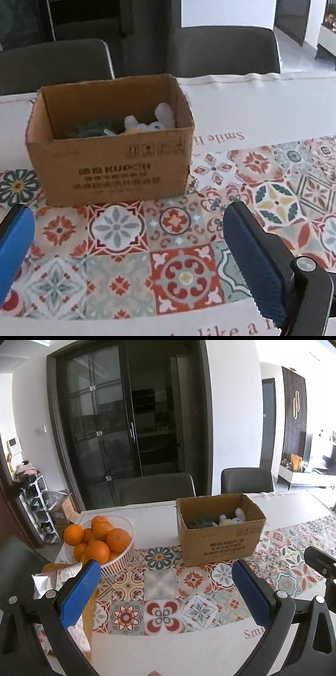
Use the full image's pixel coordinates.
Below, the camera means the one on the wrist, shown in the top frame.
[request] Does the width of the box located at [112, 167] exceed 500mm? Write 1 for yes and 0 for no.
[reply] 0
[request] What is the depth value of the white plush toy located at [165, 116]?
[reply] ~489mm
[request] What distance separates the box located at [112, 167] from the camera?
[reply] ~406mm
